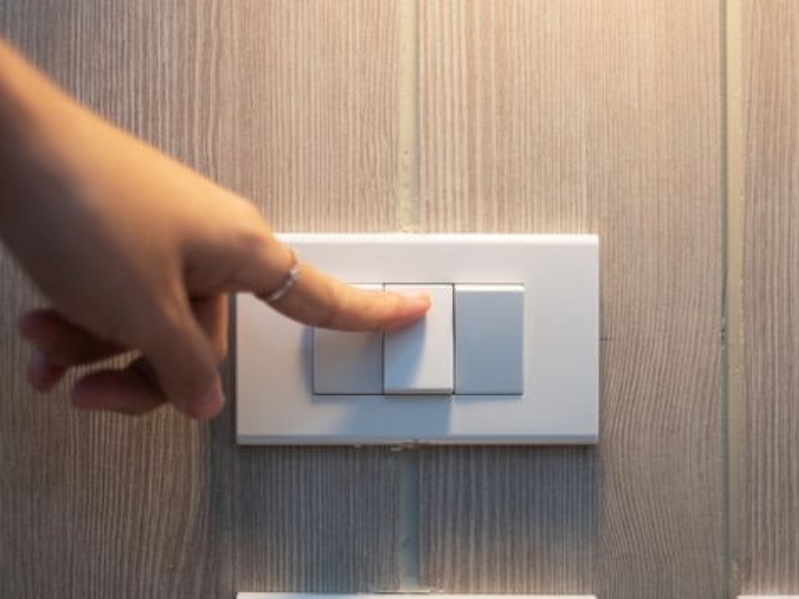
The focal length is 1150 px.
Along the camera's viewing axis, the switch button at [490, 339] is 0.379 m out.
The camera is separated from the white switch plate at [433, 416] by 0.382 m.
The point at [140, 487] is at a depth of 0.388 m.
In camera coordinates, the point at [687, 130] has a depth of 0.389 m.
